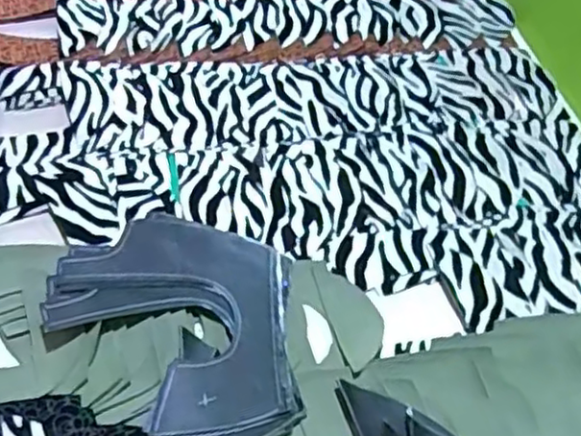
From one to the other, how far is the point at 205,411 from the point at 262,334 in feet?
0.250

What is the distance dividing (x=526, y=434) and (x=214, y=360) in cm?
23.6

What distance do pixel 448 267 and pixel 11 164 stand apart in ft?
1.350

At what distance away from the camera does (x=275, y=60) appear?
2.512ft

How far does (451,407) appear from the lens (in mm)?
522

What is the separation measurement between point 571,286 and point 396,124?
0.230 metres

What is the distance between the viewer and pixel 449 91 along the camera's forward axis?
762mm

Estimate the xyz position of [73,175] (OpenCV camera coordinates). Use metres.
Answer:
(-0.198, -0.039, 0.625)

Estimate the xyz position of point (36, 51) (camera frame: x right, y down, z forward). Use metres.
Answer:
(-0.277, -0.182, 0.748)

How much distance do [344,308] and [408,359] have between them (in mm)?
69

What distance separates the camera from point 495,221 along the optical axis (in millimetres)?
651

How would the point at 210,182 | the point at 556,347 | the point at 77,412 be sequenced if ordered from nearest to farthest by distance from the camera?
the point at 77,412, the point at 556,347, the point at 210,182

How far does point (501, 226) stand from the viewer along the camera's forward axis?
0.646 meters

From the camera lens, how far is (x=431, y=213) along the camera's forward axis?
0.648 m

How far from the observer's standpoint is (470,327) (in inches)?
22.63

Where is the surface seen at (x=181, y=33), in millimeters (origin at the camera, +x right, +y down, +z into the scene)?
(-125, -210, 785)

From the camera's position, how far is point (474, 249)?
2.051 feet

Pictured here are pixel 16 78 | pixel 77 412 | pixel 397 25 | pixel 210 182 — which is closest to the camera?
pixel 77 412

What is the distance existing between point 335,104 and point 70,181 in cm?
28.2

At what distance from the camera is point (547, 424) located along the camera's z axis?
52.0 cm

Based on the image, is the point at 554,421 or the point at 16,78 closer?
the point at 554,421

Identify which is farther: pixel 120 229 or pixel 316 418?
pixel 120 229
